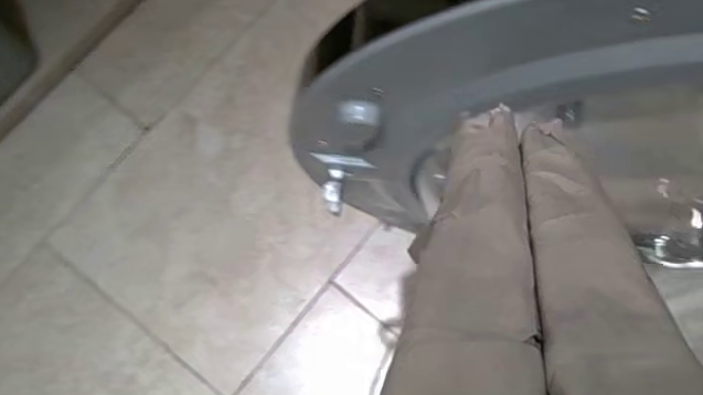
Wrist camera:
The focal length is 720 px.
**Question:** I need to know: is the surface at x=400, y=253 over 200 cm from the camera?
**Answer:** no

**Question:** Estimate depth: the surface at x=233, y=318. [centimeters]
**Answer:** 103.4 cm

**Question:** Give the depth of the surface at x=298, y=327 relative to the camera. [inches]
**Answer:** 40.2 in

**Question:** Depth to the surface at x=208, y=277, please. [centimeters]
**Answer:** 105.2 cm

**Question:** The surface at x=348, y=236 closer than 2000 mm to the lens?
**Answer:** yes

